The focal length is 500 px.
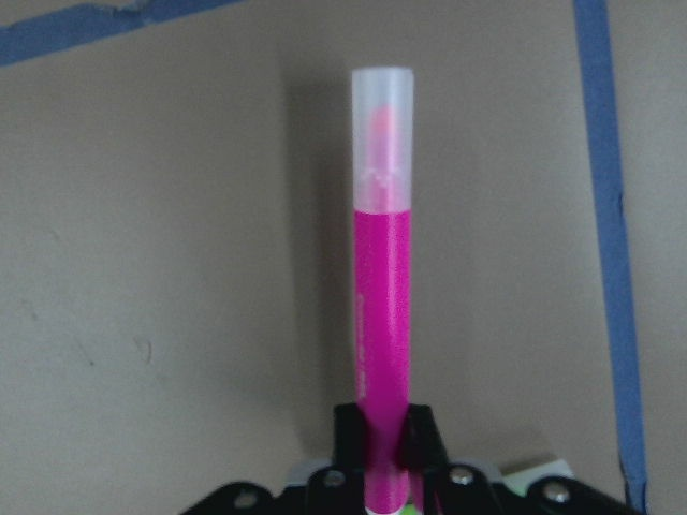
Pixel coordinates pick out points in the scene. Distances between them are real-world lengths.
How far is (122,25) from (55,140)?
1.52 inches

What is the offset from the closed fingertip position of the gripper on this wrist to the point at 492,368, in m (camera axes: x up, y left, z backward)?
(0.019, -0.039, -0.013)

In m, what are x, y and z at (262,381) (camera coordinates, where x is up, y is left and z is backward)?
(-0.042, 0.028, -0.170)

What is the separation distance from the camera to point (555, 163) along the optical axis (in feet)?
0.507

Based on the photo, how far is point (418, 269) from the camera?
16.1 centimetres

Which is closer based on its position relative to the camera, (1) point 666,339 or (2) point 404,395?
(2) point 404,395

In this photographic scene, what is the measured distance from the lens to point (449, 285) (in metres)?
0.163

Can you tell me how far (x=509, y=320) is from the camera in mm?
168

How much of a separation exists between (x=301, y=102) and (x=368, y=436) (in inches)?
3.88

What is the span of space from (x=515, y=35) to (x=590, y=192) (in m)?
0.054

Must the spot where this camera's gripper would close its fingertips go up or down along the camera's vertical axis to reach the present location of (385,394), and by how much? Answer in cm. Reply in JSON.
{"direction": "up", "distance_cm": 2.0}

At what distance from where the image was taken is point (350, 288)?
16.2cm

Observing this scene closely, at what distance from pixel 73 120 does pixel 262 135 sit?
54mm

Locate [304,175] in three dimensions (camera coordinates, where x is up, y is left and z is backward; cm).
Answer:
(2.5, 1.3, -15.2)

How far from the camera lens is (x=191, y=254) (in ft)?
0.515

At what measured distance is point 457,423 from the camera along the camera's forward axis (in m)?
0.178

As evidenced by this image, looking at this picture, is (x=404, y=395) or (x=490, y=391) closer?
(x=404, y=395)

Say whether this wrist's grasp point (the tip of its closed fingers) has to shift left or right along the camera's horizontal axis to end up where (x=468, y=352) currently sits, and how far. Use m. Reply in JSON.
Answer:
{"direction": "right", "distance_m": 0.030}

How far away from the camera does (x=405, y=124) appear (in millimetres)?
124

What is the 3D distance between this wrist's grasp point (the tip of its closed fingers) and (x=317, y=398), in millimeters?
27

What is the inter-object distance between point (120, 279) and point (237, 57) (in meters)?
0.077

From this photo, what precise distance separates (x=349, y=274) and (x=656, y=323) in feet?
0.354

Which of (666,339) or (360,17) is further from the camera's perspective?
(666,339)

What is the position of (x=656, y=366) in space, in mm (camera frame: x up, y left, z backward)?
(-39, -110, -176)

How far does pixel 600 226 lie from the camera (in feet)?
0.528
